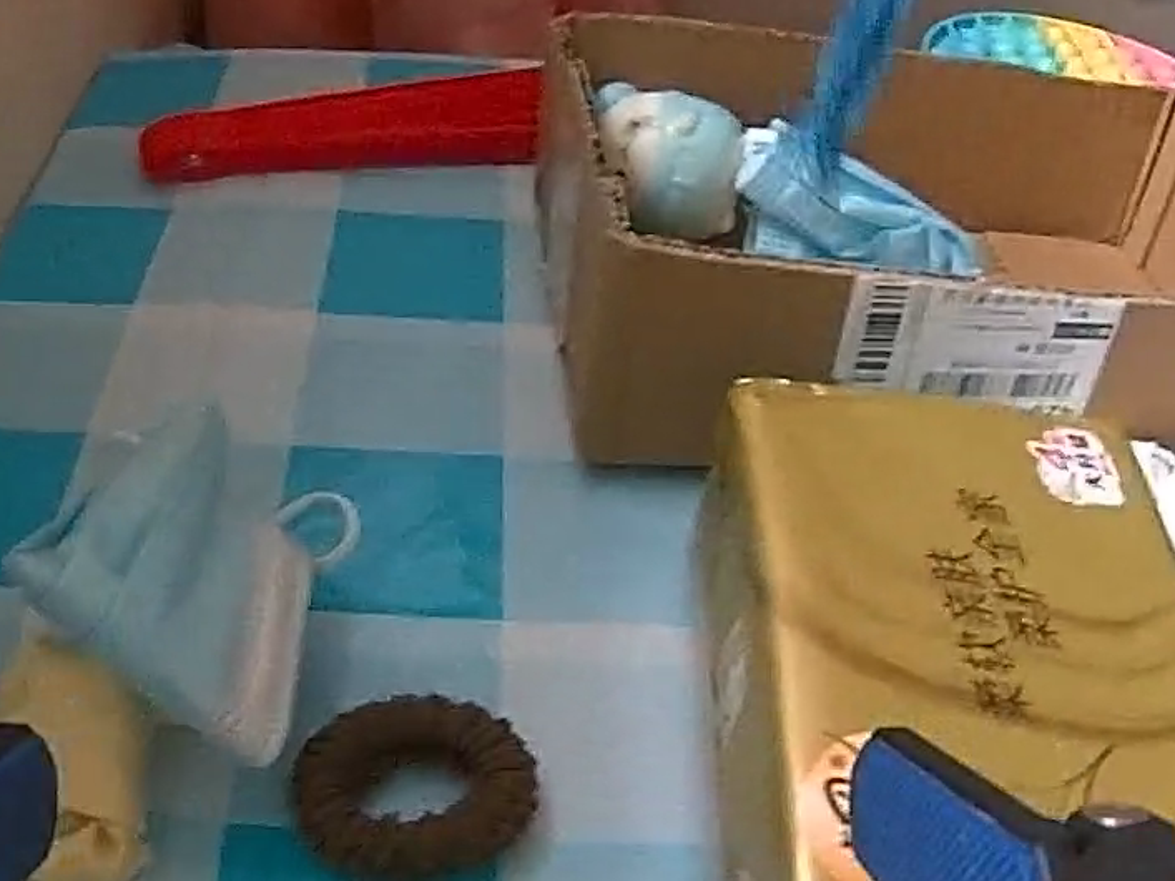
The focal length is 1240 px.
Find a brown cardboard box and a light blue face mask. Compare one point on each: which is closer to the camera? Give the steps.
Brown cardboard box: pixel (1109, 187), depth ≈ 39.3 cm
Light blue face mask: pixel (157, 570), depth ≈ 21.8 cm
Compare the depths: 21.8 < 39.3
Closer: light blue face mask
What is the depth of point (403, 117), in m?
0.426
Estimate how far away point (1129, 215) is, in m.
0.399
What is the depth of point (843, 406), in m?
0.247
